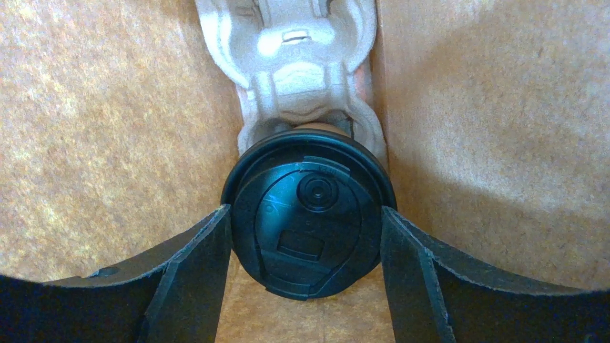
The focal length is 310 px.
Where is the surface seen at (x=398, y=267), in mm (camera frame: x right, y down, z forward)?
(31, 33, 109)

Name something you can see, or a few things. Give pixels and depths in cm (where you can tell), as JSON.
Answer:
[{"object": "brown paper bag", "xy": [107, 143]}, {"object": "grey pulp cup carrier", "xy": [297, 65]}, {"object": "takeout coffee", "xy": [308, 215], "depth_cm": 13.6}]

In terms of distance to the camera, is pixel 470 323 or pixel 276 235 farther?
pixel 276 235

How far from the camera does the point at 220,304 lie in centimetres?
11.5

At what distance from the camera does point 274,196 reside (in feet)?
0.43

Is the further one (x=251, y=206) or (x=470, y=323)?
(x=251, y=206)

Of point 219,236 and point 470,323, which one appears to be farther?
point 219,236

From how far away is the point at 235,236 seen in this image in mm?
137

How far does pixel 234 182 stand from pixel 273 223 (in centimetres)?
2.5

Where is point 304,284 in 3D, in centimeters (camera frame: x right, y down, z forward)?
(-0.2, 5.2, 14.6)

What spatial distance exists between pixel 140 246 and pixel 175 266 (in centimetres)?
8.6

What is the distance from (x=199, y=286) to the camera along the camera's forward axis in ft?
0.31

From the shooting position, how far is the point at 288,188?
0.430ft

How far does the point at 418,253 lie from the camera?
9.0 centimetres

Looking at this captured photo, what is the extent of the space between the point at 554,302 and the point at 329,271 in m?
0.11

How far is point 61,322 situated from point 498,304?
0.07 metres

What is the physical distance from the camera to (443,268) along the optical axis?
0.08 meters

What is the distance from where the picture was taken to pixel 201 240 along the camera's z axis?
98mm
